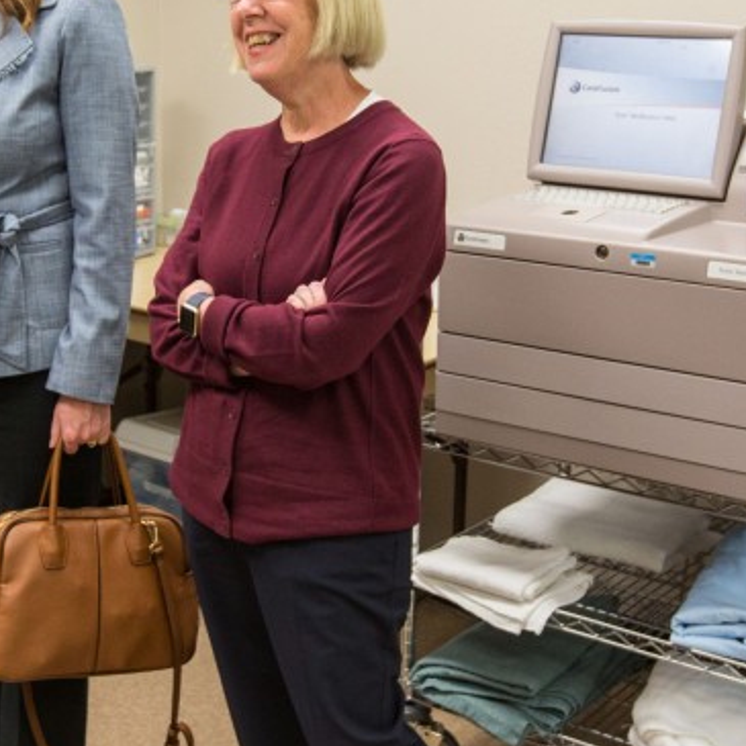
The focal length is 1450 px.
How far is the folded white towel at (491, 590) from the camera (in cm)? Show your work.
Edges: (413, 557), (588, 589)
Actual span ≈ 28.7 cm
Apparent span = √((588 − 413)² + (589 − 557)²) = 178 px
Distance from the camera = focal length × actual span ÷ apparent span = 1450 × 28.7 ÷ 178 = 233.8 cm
